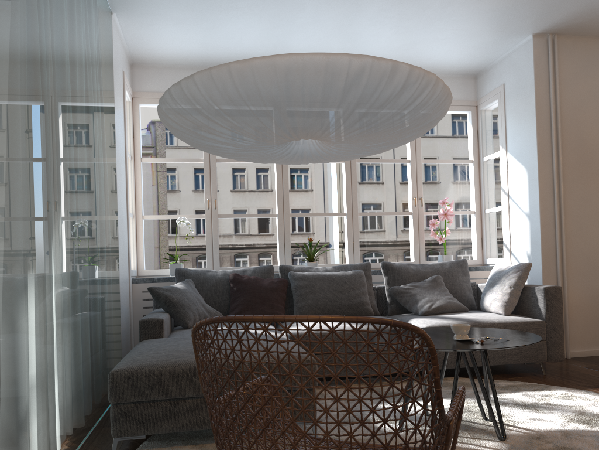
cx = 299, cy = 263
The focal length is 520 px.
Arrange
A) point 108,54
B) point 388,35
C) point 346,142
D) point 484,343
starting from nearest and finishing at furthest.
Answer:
1. point 484,343
2. point 346,142
3. point 108,54
4. point 388,35

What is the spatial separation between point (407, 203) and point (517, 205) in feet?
165

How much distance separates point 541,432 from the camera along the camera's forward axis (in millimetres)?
2480

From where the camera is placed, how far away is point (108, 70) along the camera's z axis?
3.64 metres

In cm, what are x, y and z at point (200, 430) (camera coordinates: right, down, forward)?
(-51, 87, 270)

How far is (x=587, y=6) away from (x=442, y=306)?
8.42ft

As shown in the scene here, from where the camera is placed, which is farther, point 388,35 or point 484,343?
point 388,35

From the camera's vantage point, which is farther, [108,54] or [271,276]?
[271,276]

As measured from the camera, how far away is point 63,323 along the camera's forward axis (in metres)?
2.32

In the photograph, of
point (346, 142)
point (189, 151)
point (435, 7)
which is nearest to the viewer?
point (346, 142)

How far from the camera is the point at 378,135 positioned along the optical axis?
2.47m

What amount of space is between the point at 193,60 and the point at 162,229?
57416 millimetres

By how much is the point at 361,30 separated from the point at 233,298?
8.01 feet

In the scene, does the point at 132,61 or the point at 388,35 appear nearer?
the point at 388,35

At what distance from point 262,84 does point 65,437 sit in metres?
1.74

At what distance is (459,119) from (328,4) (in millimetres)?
52882

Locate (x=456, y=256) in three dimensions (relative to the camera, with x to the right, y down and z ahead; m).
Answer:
(15.85, -0.71, 52.20)

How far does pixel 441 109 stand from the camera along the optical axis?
244cm

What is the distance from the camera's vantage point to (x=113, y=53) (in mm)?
3854

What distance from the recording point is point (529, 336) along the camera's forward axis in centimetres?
249

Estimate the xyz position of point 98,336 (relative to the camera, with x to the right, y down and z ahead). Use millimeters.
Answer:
(-1181, 423, 3040)

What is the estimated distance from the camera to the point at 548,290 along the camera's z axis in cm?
381

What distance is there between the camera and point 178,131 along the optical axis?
254 centimetres
